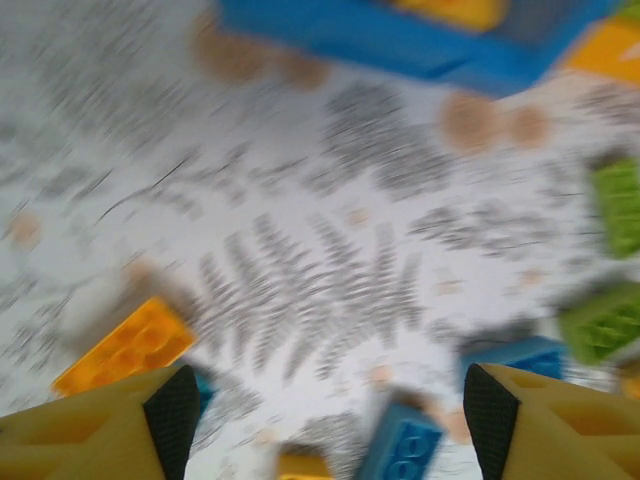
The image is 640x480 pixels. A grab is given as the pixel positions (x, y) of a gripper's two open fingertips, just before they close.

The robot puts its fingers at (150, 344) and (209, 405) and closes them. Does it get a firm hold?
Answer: No

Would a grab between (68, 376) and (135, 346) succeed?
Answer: No

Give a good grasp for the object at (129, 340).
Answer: [[97, 313], [163, 376]]

